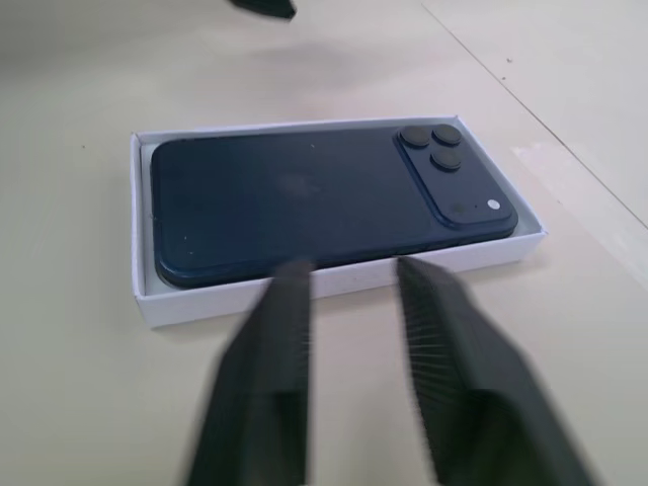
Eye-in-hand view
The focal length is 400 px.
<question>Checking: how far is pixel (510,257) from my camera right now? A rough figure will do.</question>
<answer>Roughly 8 inches.</answer>
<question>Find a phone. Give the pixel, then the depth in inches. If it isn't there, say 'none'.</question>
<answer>(303,198), 7 inches</answer>
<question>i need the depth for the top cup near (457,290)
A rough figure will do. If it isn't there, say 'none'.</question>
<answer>none</answer>
